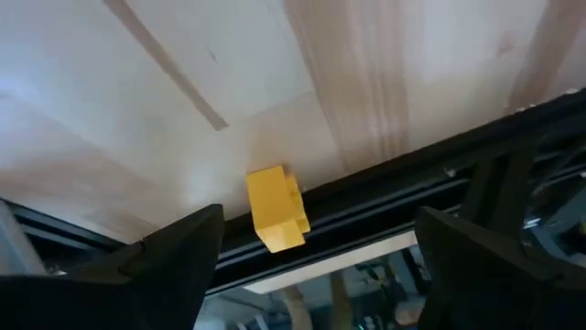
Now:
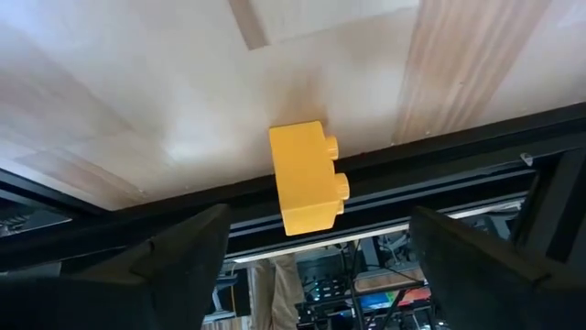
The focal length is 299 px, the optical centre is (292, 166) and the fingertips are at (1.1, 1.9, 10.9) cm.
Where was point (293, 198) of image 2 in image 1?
[263, 220]
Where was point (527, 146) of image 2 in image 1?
[446, 162]
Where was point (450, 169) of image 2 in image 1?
[394, 187]
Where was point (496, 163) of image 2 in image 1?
[428, 178]
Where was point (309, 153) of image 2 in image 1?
[274, 188]
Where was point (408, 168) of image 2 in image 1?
[362, 190]
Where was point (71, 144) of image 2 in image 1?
[117, 202]
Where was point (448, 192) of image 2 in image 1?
[406, 205]
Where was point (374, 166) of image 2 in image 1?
[336, 192]
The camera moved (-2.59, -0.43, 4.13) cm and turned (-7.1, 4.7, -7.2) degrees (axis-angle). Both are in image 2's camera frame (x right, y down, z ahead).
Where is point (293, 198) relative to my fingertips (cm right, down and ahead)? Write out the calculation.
In image 1: (263, 220)
Lens distortion: small
Without the rotation = (263, 220) rotated by (7.1, -4.7, 7.2) degrees = (234, 177)
Parallax in x = 234 - 293 = -59 px
Pixels from centre = 234 - 292 = -58 px
Depth = (focal length · move right - pixels from centre · move ahead) / parallax = (299 · (-2.59) - (-58) · 4.13) / (-59) = (-774.41 - (-239.54)) / (-59) = -534.87 / (-59) = 9.1 cm
Right of the camera = (x - centre x) · depth / focal length = (293 - 292) · 9.1 / 299 = 0.0 cm
Down from the camera = (y - centre y) · depth / focal length = (198 - 166) · 9.1 / 299 = 1.0 cm
Offset = (right, down, depth) - fingertips = (0.0, 1.0, 9.1) - (1.1, 1.9, 10.9) = (-1.1, -0.9, -1.8) cm
Between the fingers? maybe
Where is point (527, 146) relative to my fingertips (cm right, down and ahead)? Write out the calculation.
In image 1: (446, 162)
Lens distortion: small
Without the rotation = (446, 162) rotated by (7.1, -4.7, 7.2) degrees = (419, 143)
Parallax in x = 419 - 527 = -108 px
Pixels from centre = 419 - 292 = 127 px
Depth = (focal length · move right - pixels from centre · move ahead) / parallax = (299 · (-2.59) - 127 · 4.13) / (-108) = (-774.41 - 524.51) / (-108) = -1298.92 / (-108) = 12.0 cm
Right of the camera = (x - centre x) · depth / focal length = (527 - 292) · 12.0 / 299 = 9.4 cm
Down from the camera = (y - centre y) · depth / focal length = (146 - 166) · 12.0 / 299 = -0.8 cm
Offset = (right, down, depth) - fingertips = (9.4, -0.8, 12.0) - (1.1, 1.9, 10.9) = (8.3, -2.7, 1.1) cm
Between the fingers? no
